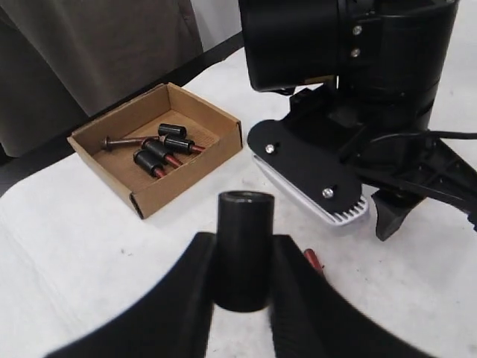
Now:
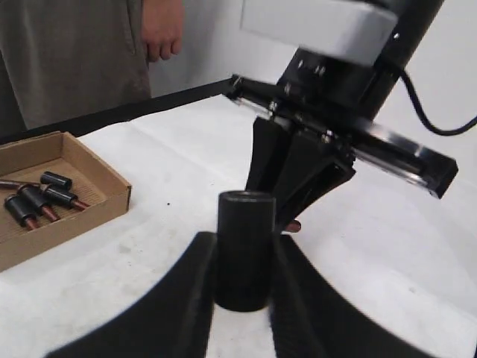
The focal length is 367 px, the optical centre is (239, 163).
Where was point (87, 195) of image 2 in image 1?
[202, 139]
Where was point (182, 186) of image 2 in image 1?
hidden
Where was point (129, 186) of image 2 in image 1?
[238, 122]
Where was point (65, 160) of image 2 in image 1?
[175, 111]
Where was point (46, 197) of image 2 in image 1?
[167, 147]
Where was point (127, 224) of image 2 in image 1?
[245, 160]
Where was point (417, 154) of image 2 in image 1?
moved
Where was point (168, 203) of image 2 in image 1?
hidden
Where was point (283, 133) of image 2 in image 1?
moved
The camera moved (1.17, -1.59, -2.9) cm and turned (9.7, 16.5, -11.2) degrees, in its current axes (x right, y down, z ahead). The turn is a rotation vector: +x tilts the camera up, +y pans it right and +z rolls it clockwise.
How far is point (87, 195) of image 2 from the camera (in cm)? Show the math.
In image 1: (202, 139)
Lens distortion: small
Corrected for the turn = (202, 139) rotated by (-9.7, -16.5, 11.2) degrees = (89, 184)
Parallax in y = 184 − 195 = -11 px
Pixels from centre = 184 − 163 = 21 px
Depth = (focal length × move down − pixels from centre × move ahead) / parallax = (367 × (-1.59) − 21 × (-2.9)) / (-11) = (-583.53 − (-60.9)) / (-11) = -522.63 / (-11) = 47.5 cm
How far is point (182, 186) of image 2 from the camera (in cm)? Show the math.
In image 1: hidden, so can't triangulate
Estimated depth ≈ 52.6 cm
